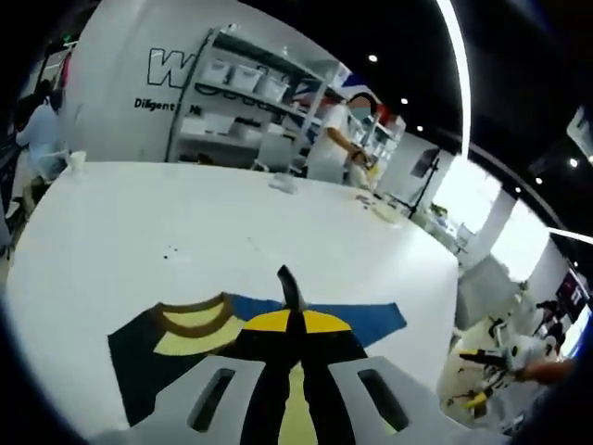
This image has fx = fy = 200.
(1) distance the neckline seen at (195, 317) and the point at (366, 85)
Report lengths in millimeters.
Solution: 4631 mm.
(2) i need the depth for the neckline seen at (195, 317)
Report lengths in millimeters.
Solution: 254 mm.
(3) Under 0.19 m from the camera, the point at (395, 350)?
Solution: No.
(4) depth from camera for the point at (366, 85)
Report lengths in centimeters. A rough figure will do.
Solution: 332 cm.
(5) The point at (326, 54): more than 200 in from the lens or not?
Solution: No.
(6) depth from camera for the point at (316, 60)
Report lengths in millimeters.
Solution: 2304 mm.
